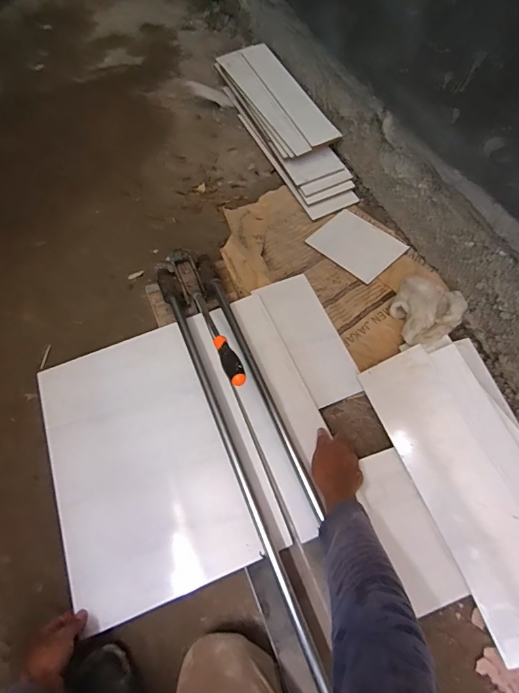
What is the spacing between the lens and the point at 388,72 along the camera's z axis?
0.801 meters

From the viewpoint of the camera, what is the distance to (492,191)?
2.230ft

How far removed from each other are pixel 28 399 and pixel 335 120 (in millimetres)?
1039

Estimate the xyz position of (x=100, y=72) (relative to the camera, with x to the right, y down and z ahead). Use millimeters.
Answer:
(-571, -982, 1440)

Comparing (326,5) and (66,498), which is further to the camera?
(326,5)

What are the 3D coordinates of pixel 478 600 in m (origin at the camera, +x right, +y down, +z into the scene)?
(0.364, 0.423, 0.669)

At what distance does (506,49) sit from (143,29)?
1576mm

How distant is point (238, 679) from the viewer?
20.66 inches

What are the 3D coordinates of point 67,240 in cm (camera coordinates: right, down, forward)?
(-52.6, -29.0, 109.9)

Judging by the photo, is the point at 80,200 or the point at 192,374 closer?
the point at 192,374

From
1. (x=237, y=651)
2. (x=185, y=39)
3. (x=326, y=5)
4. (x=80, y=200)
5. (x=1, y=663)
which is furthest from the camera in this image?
(x=185, y=39)

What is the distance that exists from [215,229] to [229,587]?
83.3 cm

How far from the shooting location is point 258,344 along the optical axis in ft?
2.796

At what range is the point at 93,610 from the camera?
66.4 cm

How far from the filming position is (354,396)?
0.846 metres

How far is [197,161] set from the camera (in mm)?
1224

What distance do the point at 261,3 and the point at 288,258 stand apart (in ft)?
2.913

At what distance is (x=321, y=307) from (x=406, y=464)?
0.379m

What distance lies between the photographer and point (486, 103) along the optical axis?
62.7 cm

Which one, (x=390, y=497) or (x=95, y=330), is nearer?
(x=390, y=497)

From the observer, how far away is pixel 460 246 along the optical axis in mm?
824

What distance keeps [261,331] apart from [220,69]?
101.5 cm

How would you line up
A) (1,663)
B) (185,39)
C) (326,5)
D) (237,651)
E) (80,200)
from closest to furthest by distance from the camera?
(237,651), (1,663), (326,5), (80,200), (185,39)
